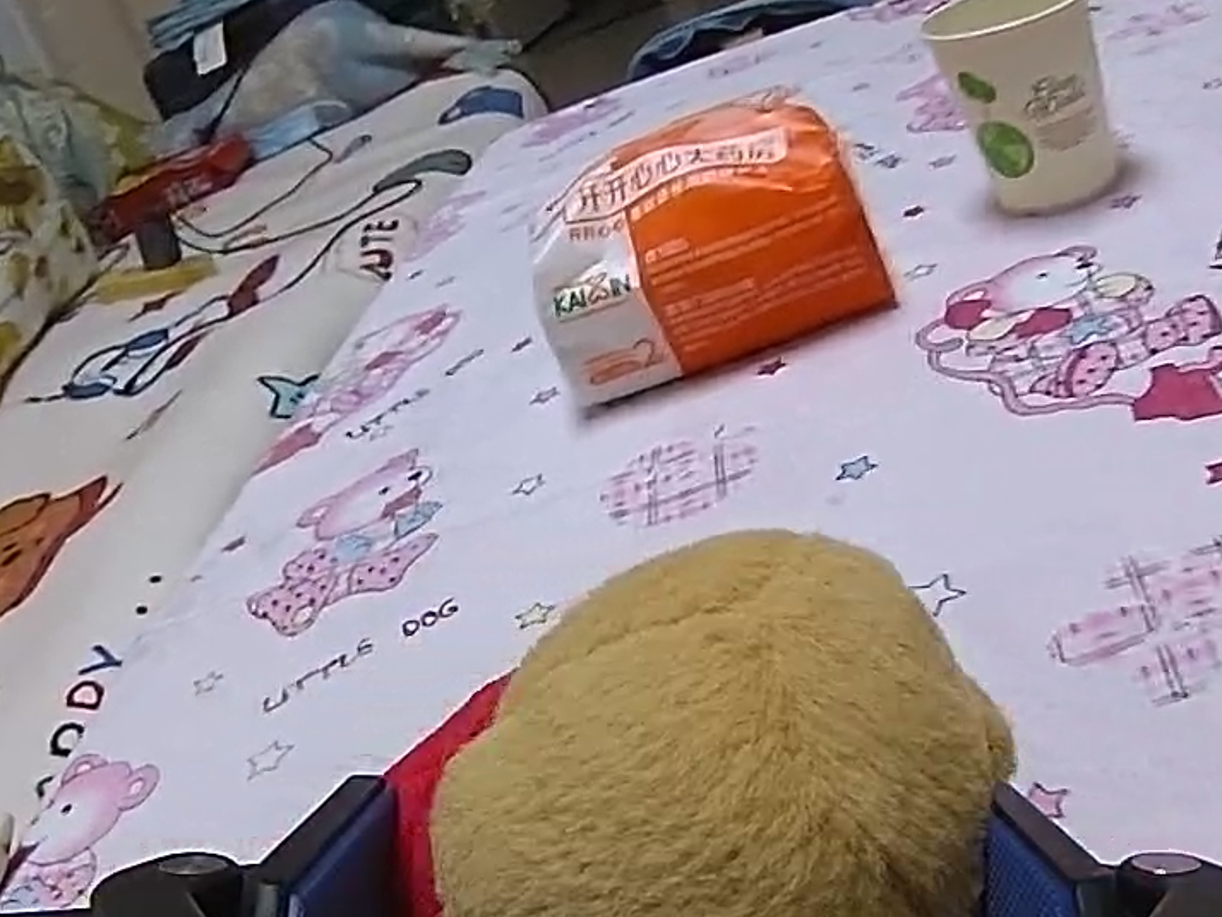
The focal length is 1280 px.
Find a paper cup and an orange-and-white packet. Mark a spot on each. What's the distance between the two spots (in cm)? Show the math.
Paper cup: pixel (1029, 115), depth ≈ 36.4 cm
Orange-and-white packet: pixel (720, 252), depth ≈ 35.8 cm
Offset in the image plane ≈ 10.5 cm
Depth offset = 36.4 − 35.8 = 0.6 cm
Straight-line distance = √(offset in the image plane² + depth offset²) = √(10.5² + 0.6²) = 10.5 cm
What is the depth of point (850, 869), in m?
0.09
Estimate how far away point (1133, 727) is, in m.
0.20
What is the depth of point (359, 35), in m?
1.49
